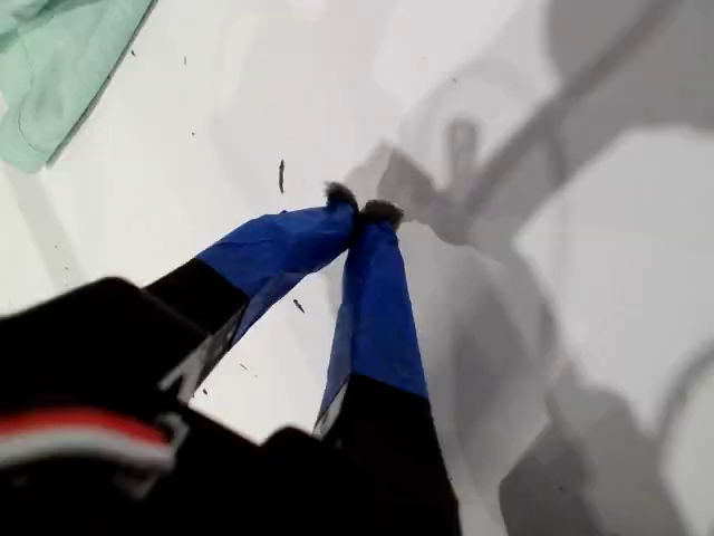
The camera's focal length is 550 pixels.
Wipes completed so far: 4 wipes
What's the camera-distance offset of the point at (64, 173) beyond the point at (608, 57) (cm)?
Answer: Around 16.4 centimetres deeper.
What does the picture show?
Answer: A black gripper with blue-covered fingers is held over a white surface with small dark specks, grey shadows and a pale green piece of fabric in the corner.
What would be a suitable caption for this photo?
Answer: A robot gripper with blue-wrapped fingertips reaches over a white surface.
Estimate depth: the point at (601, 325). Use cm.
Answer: 14.4 centimetres or so.
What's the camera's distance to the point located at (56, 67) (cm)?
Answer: Estimated at 28.2 centimetres.
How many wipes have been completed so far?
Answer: 4 wipes have been completed so far.
